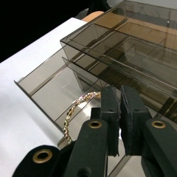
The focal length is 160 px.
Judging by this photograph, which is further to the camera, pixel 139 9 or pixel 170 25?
pixel 139 9

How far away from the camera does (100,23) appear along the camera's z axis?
0.765ft

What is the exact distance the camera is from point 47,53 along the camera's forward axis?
0.404m

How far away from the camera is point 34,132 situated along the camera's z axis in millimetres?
263

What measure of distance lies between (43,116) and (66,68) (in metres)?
0.096

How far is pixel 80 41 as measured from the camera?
222 mm

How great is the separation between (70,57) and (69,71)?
0.113ft

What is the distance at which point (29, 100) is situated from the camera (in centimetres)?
31.2

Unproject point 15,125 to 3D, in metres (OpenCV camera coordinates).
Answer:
(-0.121, 0.062, 0.280)

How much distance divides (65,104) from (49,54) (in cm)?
16.6

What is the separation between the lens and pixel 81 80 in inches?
10.14

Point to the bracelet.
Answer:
[74, 111]

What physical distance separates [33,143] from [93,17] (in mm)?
408

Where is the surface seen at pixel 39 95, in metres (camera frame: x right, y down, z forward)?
(-0.065, 0.009, 0.222)

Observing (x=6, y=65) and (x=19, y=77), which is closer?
(x=19, y=77)

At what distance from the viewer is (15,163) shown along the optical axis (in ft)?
0.777

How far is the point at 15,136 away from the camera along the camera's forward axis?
0.871 feet
